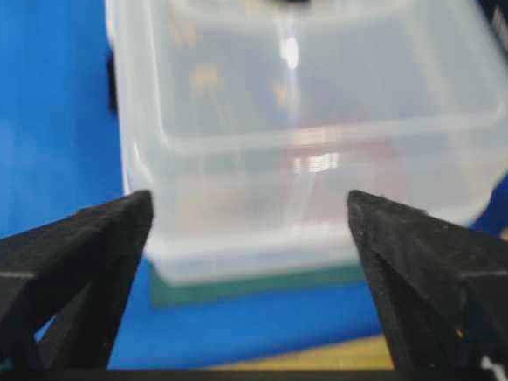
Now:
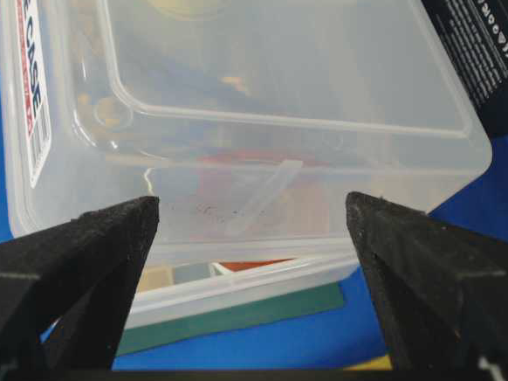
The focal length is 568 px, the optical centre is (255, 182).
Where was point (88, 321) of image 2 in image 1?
on the gripper
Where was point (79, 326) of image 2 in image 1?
on the gripper
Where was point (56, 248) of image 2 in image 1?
on the gripper
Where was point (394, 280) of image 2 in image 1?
on the gripper
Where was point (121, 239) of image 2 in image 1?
on the gripper
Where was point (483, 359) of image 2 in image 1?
on the gripper
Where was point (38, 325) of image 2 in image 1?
on the gripper
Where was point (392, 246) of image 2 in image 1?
on the gripper
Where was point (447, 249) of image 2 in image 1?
on the gripper
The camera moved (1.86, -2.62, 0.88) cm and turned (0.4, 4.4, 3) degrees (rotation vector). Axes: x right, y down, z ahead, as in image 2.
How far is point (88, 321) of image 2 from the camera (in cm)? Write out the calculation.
Same point in image 1: it moves with the camera, so can't triangulate
Depth by eye ≈ 12.2 cm
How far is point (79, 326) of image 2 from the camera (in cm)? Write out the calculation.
Same point in image 1: it moves with the camera, so can't triangulate
Depth by eye ≈ 12.1 cm
